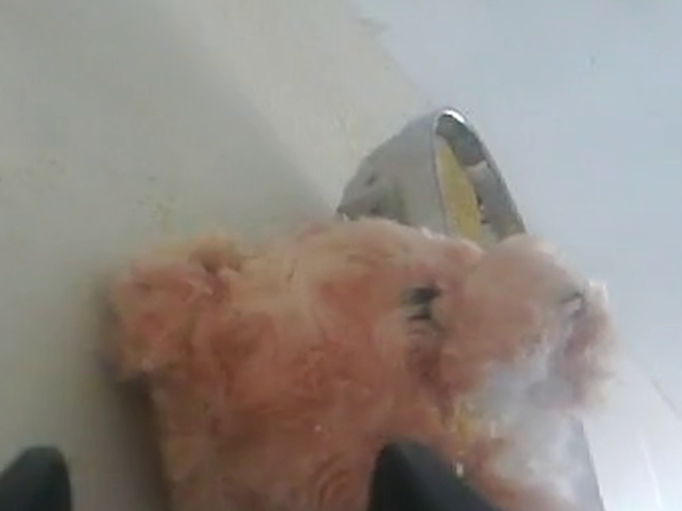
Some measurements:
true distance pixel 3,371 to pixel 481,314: 112mm
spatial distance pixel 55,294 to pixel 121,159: 68mm
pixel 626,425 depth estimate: 1043mm
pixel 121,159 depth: 302mm
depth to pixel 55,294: 247mm
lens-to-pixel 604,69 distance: 705mm
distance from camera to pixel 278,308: 240mm
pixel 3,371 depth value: 219mm
